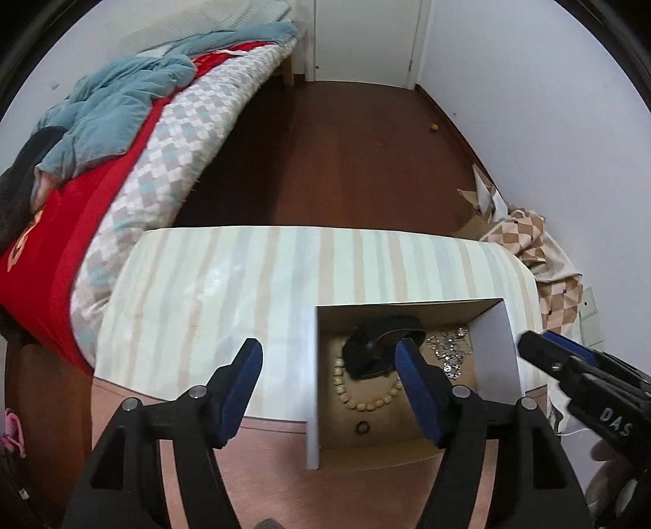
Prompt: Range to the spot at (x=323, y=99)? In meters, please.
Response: 1.436 m

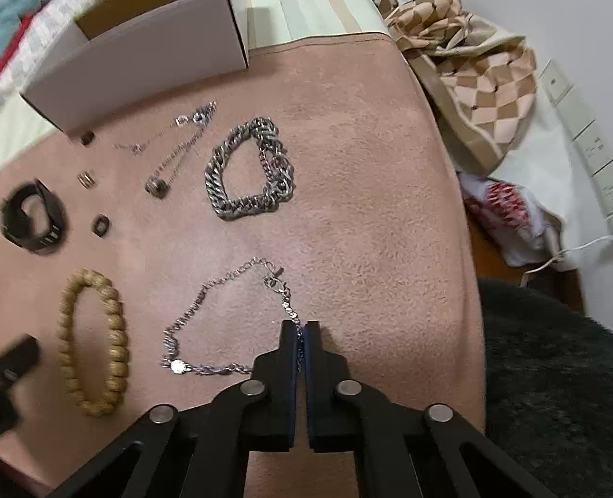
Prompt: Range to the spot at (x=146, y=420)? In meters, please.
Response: 0.059 m

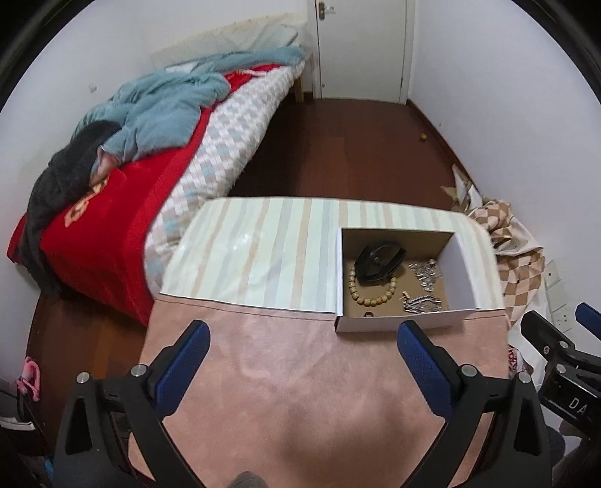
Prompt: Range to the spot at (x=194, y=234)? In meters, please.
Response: 0.404 m

